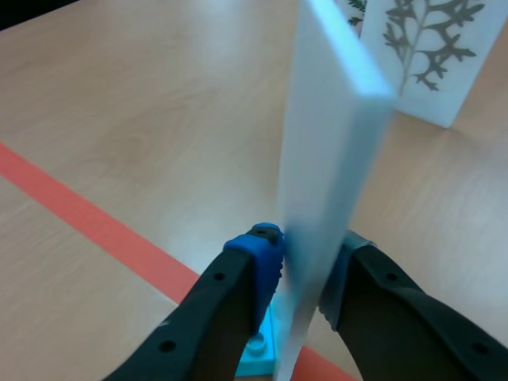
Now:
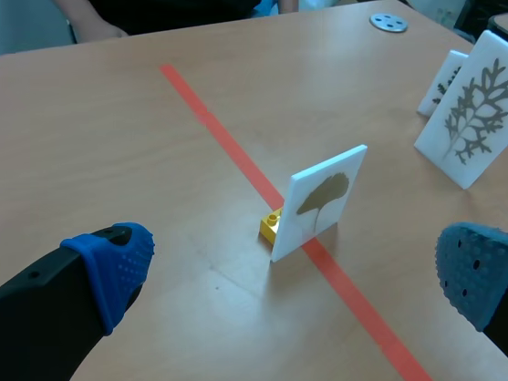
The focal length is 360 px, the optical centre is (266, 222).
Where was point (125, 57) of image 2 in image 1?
out of view
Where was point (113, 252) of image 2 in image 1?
on the gripper
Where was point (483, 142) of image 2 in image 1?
[457, 45]
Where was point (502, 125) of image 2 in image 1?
[481, 3]
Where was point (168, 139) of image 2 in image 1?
out of view
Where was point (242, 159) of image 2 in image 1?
[87, 216]
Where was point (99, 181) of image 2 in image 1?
out of view
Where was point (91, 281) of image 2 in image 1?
on the gripper
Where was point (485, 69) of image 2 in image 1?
out of view
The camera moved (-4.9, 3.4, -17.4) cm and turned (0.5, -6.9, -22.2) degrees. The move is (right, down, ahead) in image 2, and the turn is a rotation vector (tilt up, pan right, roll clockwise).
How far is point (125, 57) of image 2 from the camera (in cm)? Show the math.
Same point in image 1: out of view, so can't triangulate
Estimated depth ≈ 51.4 cm
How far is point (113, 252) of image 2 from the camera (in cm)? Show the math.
Same point in image 1: it moves with the camera, so can't triangulate
Estimated depth ≈ 9.1 cm
